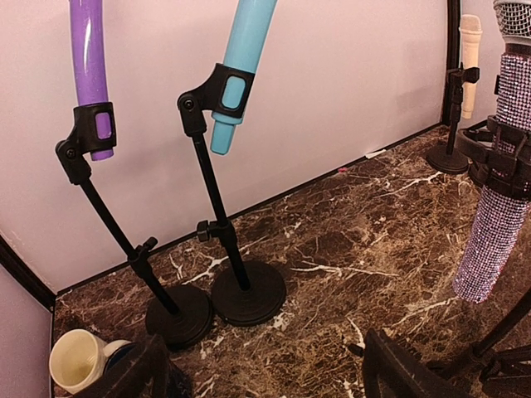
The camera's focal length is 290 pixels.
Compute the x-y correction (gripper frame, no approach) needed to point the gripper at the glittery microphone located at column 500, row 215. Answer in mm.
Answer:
Right: 155 millimeters, up: 21 millimeters
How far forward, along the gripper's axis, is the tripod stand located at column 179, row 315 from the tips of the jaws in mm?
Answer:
221 millimeters
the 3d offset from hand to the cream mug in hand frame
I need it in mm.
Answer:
Left: 257 millimeters, down: 239 millimeters, forward: 129 millimeters
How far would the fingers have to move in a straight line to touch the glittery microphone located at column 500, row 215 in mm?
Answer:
168 millimeters
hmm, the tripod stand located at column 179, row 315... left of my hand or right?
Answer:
Left
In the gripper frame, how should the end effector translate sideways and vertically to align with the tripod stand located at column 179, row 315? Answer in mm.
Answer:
Left: 120 millimeters, down: 225 millimeters
